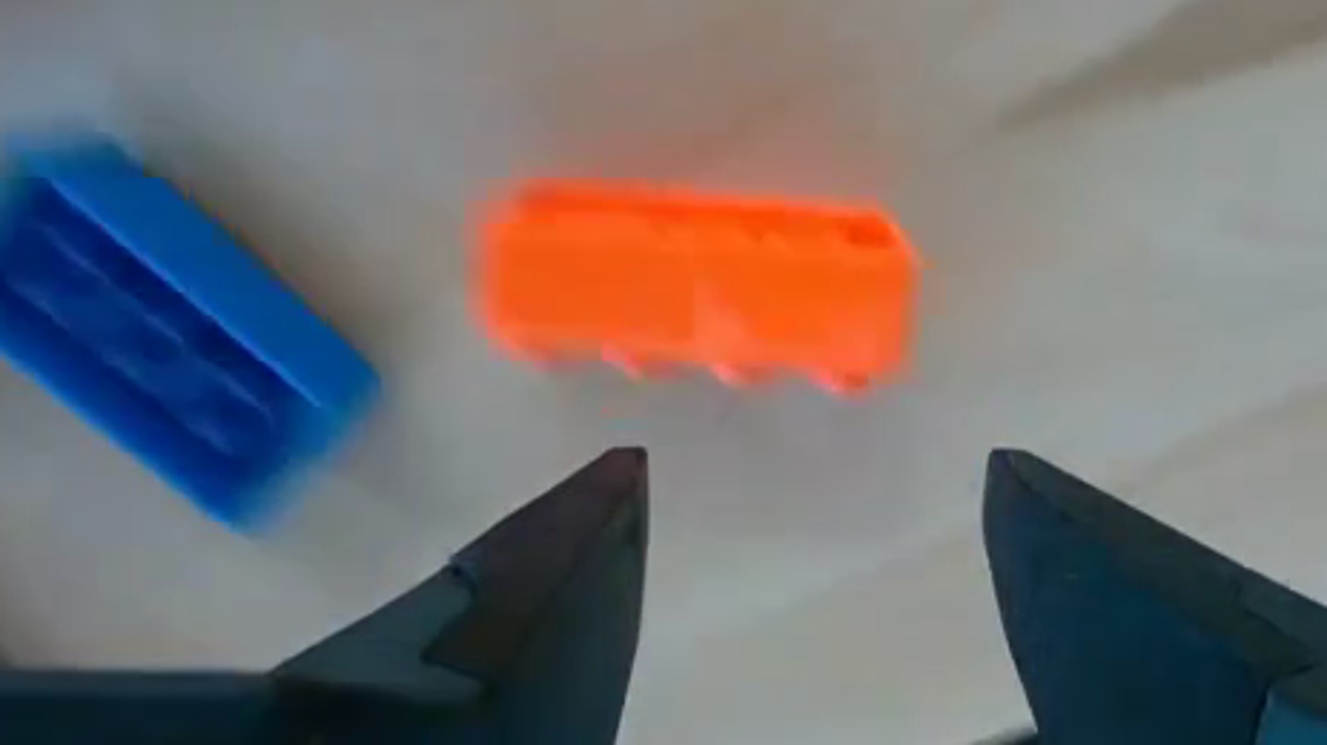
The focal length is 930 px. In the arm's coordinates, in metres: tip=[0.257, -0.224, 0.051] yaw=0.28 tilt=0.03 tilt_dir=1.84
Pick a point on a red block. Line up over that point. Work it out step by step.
Red block: at (697, 285)
Where the gripper would land: (815, 401)
Error right in the image ~ -0.017 m
Error up in the image ~ 0.018 m
Image right, in the arm's axes = (cos(yaw), sin(yaw)) = (cos(0.28), sin(0.28)) = (0.961, 0.276)
Image up, in the arm's axes = (-sin(yaw), cos(yaw)) = (-0.276, 0.961)
Move = error right * image right + error up * image up = -0.017 * (0.961, 0.276) + 0.018 * (-0.276, 0.961) = (-0.021, 0.013) m
New position = tip + move = (0.257, -0.224) + (-0.021, 0.013) = (0.236, -0.211) m
Distance to move = sqrt((-0.021)**2 + 0.013**2) = 0.025 m
Lined up before moving (within 0.02 m)? 0.025 >= 0.02, so no
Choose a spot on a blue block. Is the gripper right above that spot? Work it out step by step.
Blue block: at (141, 333)
Where the gripper would land: (815, 401)
Error right in the image ~ -0.111 m
Error up in the image ~ 0.006 m
Image right, in the arm's axes = (cos(yaw), sin(yaw)) = (cos(0.28), sin(0.28)) = (0.961, 0.276)
Image up, in the arm's axes = (-sin(yaw), cos(yaw)) = (-0.276, 0.961)
Move = error right * image right + error up * image up = -0.111 * (0.961, 0.276) + 0.006 * (-0.276, 0.961) = (-0.108, -0.025) m
New position = tip + move = (0.257, -0.224) + (-0.108, -0.025) = (0.149, -0.249) m
Distance to move = sqrt((-0.108)**2 + (-0.025)**2) = 0.111 m
Lined up (within 0.02 m)? 0.111 >= 0.02, so no
